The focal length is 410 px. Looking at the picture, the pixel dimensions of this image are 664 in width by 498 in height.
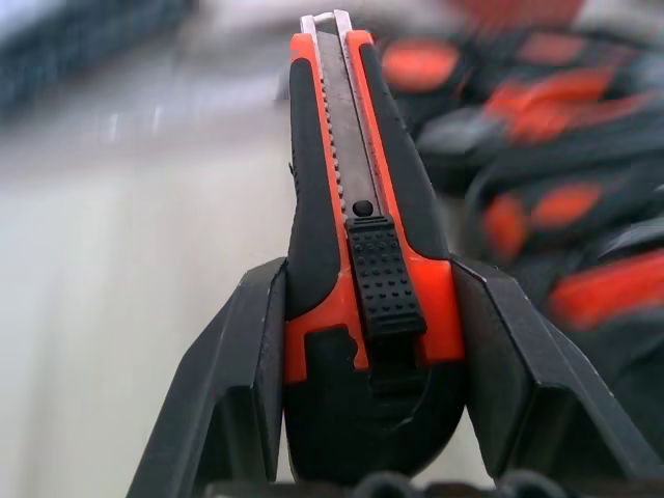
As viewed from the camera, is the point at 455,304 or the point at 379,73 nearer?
the point at 455,304

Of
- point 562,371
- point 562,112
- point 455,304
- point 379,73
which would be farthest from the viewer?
point 562,112

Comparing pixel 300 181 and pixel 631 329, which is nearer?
pixel 300 181

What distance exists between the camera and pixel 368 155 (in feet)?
0.333

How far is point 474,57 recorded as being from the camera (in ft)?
0.799

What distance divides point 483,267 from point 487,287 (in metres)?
0.011

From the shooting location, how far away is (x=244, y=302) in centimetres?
7.0

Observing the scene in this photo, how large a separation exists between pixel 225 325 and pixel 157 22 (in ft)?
1.072

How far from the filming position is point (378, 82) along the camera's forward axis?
0.114 meters

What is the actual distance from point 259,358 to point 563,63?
0.266 m

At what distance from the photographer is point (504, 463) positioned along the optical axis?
6.3 centimetres

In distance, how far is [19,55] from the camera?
232mm

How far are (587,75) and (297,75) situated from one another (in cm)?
20.3

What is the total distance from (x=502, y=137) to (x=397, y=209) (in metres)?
0.121

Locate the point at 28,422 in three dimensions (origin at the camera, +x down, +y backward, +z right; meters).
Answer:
(0.049, -0.114, -0.086)

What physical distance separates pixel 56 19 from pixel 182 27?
0.279ft

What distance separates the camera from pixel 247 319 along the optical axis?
66 millimetres

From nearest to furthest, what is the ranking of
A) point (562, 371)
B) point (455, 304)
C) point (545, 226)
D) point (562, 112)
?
1. point (562, 371)
2. point (455, 304)
3. point (545, 226)
4. point (562, 112)

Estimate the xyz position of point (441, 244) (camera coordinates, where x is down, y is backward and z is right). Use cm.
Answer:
(-0.1, -8.7, 2.3)

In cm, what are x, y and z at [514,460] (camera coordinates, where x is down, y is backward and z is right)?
(3.2, -6.2, 2.8)

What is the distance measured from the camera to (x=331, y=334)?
7.7cm

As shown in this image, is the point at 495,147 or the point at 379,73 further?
the point at 495,147

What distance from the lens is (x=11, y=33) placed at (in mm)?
231
